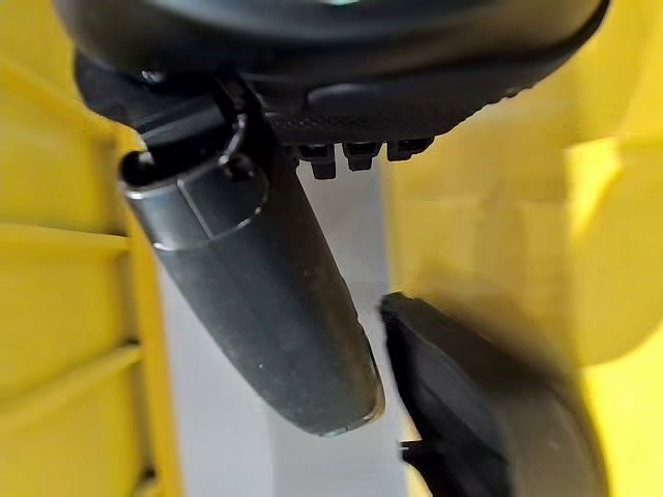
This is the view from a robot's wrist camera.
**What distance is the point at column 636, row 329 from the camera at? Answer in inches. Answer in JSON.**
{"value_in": 3.3}

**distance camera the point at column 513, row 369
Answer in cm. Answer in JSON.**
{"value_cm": 11.4}

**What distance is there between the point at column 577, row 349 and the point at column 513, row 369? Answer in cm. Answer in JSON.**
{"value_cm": 2.3}

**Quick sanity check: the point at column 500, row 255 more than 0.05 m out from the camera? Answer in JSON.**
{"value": true}

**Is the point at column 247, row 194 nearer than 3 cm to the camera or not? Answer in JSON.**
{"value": false}

